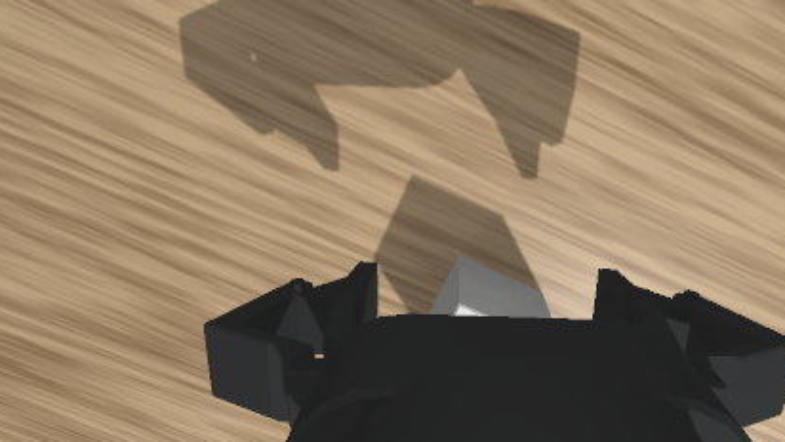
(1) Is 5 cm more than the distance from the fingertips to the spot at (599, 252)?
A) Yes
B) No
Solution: B)
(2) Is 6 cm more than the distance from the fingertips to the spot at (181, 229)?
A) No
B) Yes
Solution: A)
